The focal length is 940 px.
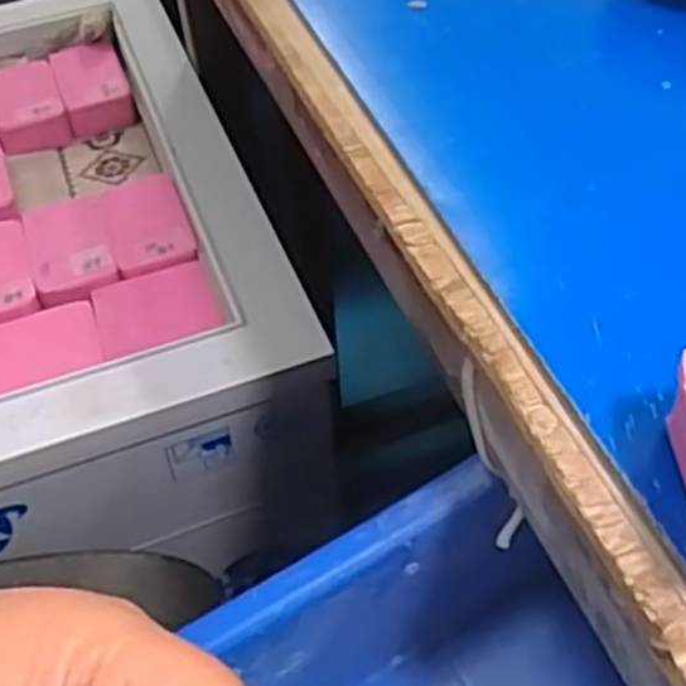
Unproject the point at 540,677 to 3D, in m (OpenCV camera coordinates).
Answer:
(0.065, 0.110, 0.322)

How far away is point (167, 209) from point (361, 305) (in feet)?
2.71

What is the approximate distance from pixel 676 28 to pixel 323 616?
0.24 metres

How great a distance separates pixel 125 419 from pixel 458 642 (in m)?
0.18

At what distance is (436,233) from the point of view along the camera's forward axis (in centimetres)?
27.7

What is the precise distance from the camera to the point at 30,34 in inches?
25.81

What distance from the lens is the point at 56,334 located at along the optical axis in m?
0.50

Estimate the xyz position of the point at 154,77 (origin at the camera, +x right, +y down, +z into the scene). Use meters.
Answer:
(-0.128, -0.180, 0.621)

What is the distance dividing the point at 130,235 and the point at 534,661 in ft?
1.05

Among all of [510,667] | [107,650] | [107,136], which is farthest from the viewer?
[107,136]

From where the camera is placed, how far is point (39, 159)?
2.009 ft

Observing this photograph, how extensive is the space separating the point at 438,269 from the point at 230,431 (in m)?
0.22

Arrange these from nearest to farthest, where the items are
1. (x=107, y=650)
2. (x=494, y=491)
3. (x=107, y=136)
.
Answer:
(x=107, y=650) → (x=494, y=491) → (x=107, y=136)

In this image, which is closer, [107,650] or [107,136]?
[107,650]

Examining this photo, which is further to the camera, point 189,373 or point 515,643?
point 189,373

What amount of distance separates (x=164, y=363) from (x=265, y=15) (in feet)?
0.57

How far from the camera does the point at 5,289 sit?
49.9cm

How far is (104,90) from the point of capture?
2.027 feet

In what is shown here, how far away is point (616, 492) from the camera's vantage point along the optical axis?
0.22 m

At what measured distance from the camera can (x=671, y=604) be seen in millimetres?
204

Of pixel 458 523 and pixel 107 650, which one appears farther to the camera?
pixel 458 523

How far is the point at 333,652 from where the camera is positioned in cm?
31.2

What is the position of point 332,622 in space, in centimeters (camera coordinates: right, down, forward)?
(-0.4, 8.6, 29.7)
